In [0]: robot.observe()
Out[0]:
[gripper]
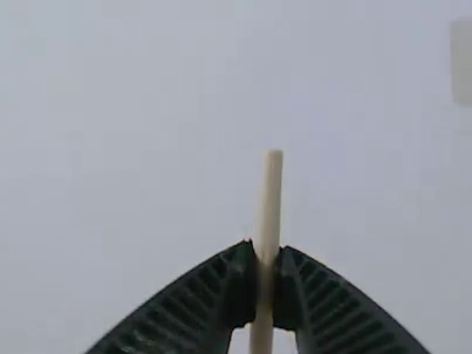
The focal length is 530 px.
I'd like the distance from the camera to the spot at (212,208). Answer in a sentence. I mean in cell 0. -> Along the camera's viewing axis, the spot at (212,208) is 0.421 meters out.
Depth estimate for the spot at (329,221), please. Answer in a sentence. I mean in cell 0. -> The spot at (329,221) has a depth from the camera of 0.379 meters.
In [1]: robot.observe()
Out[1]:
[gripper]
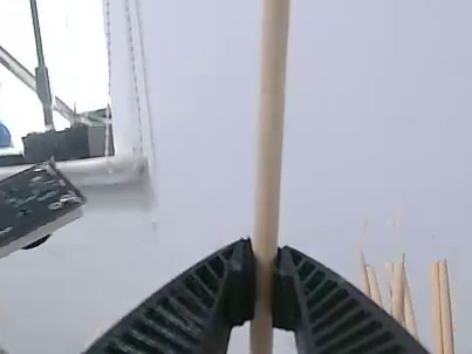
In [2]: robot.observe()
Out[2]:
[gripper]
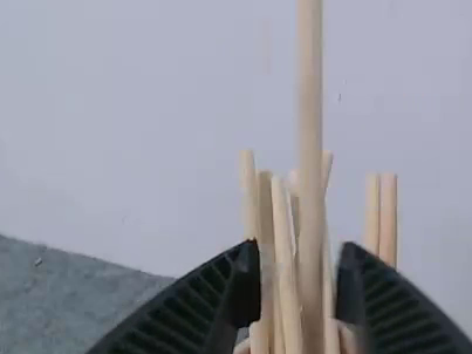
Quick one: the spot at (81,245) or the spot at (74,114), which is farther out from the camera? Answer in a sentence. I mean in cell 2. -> Seen from the camera, of the spot at (74,114) and the spot at (81,245) the further one is the spot at (81,245).
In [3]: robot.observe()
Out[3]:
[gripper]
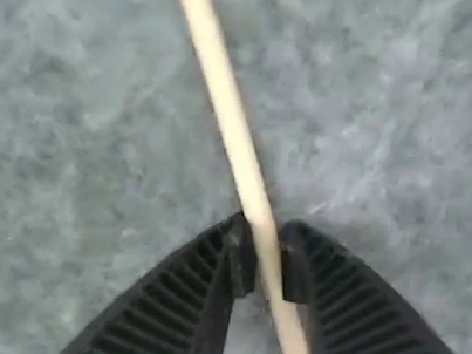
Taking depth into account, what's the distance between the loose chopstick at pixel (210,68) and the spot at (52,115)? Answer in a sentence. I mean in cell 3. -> The Euclidean distance from the loose chopstick at pixel (210,68) to the spot at (52,115) measures 0.039 meters.
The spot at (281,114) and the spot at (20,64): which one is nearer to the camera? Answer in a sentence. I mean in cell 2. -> Comparing the spot at (281,114) and the spot at (20,64), the smaller distance from the camera belongs to the spot at (281,114).
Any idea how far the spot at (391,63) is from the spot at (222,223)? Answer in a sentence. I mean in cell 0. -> Measured point to point, the spot at (391,63) and the spot at (222,223) are 0.176 meters apart.
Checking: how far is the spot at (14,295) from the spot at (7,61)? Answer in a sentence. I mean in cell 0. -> The 3D distance between the spot at (14,295) and the spot at (7,61) comes to 0.215 meters.
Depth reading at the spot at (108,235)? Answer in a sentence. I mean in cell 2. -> The spot at (108,235) appears at a camera distance of 0.505 meters.
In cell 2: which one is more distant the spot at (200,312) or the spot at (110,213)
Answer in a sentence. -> Looking at the spot at (200,312) and the spot at (110,213), the one further back is the spot at (110,213).
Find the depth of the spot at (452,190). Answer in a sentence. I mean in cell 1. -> The estimated depth of the spot at (452,190) from the camera is 0.484 meters.
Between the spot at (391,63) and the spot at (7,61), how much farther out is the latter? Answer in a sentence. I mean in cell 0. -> Relative to the camera, the spot at (7,61) is deeper than the spot at (391,63) by 0.140 meters.
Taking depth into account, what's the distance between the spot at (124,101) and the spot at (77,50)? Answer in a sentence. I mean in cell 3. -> The spot at (77,50) lies at a distance from the spot at (124,101) of about 0.015 meters.
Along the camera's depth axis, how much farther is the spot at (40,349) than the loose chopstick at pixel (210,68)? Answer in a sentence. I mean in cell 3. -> With the loose chopstick at pixel (210,68) set to zero depth, the spot at (40,349) sits at 0.022 meters.
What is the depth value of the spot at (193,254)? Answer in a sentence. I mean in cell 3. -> The picture puts the spot at (193,254) at a depth of 0.115 meters.
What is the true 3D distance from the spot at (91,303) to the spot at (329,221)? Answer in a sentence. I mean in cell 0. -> The real-world distance between the spot at (91,303) and the spot at (329,221) is approximately 0.235 meters.
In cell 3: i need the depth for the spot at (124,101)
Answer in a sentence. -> Measured from the camera, the spot at (124,101) is 0.127 meters away.
